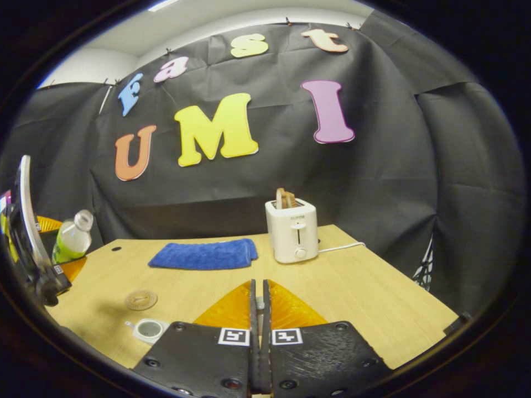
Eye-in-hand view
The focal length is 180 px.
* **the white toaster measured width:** 124 mm
